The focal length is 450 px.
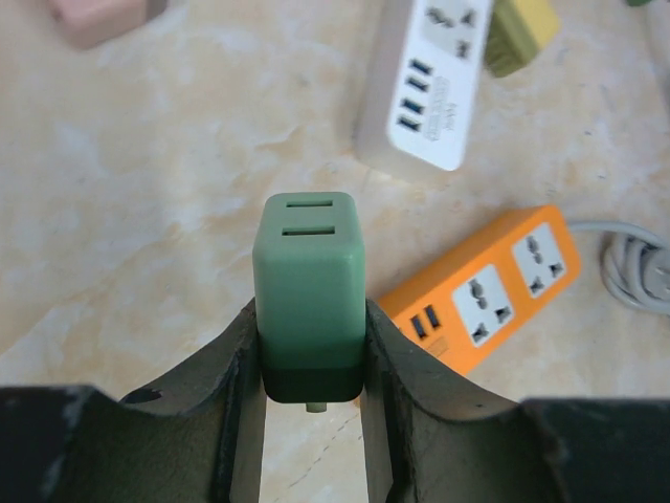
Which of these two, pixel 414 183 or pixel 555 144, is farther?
pixel 555 144

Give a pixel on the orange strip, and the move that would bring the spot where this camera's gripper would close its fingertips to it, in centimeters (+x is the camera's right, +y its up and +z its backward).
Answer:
[490,292], offset (8.9, -0.3, -9.4)

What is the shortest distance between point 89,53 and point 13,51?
28mm

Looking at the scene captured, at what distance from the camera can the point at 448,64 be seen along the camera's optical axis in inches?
9.40

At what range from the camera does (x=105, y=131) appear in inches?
7.42

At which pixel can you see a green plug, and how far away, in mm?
[309,283], 101 mm

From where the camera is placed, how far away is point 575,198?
0.326 metres

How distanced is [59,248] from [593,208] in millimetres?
339

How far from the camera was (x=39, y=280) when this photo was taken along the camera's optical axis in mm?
175

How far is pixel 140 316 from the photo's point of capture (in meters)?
0.192

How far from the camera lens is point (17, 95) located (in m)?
0.174

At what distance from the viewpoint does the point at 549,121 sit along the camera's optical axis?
0.318m

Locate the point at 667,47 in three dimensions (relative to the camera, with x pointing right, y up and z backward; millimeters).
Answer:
(279, 171, -390)

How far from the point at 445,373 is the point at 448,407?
2.2 cm

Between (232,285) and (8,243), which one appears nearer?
(8,243)

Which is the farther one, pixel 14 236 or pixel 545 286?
pixel 545 286

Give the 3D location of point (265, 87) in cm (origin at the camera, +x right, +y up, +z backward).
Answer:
(-3.5, 8.1, -22.3)

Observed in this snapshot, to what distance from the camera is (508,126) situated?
299 millimetres

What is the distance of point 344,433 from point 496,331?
0.096 meters
